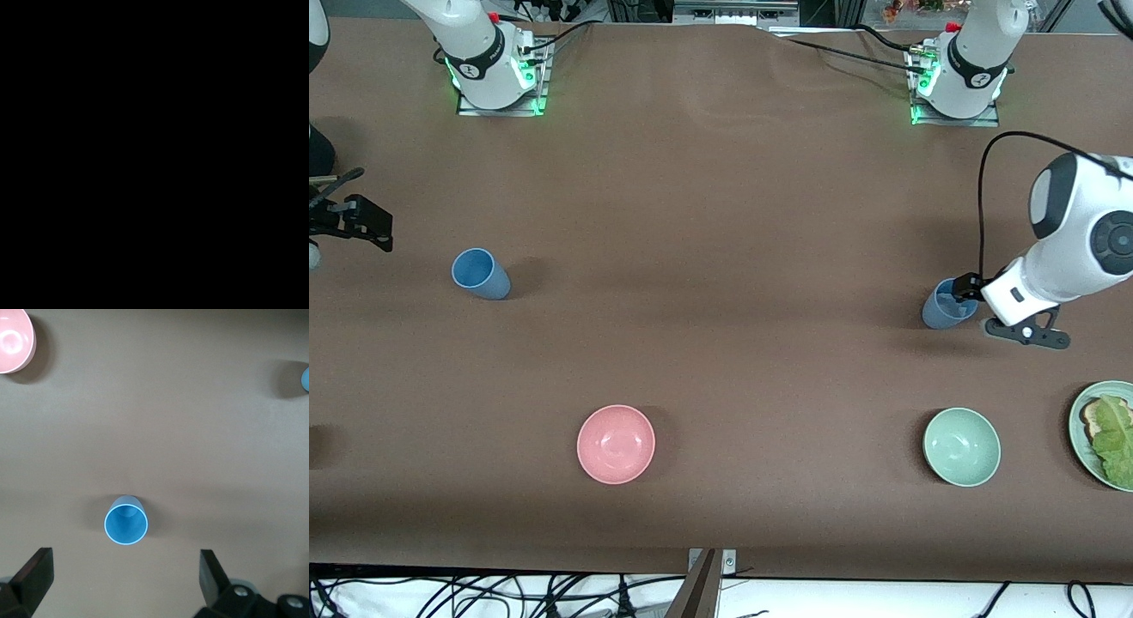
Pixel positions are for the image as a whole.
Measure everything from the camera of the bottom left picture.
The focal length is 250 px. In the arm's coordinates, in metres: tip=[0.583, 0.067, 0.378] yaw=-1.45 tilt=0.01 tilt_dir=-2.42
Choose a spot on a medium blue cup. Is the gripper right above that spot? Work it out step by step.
Medium blue cup: at (126, 522)
Spot straight below the gripper: (137, 470)
Offset right in the image ≈ -0.025 m
Offset up in the image ≈ -0.106 m
Image right, in the arm's axes = (cos(yaw), sin(yaw)) = (cos(-1.45), sin(-1.45)) = (0.121, -0.993)
Image up, in the arm's axes = (-sin(yaw), cos(yaw)) = (0.993, 0.121)
Move = offset right × image right + offset up × image up = -0.025 × (0.121, -0.993) + (-0.106) × (0.993, 0.121) = (-0.108, 0.012) m
Goal = tip + move = (0.583, 0.067) + (-0.108, 0.012) = (0.475, 0.079) m
Length of the move = √((-0.108)² + 0.012²) = 0.109 m
Lined up (within 0.02 m)? 0.109 ≥ 0.02, so no
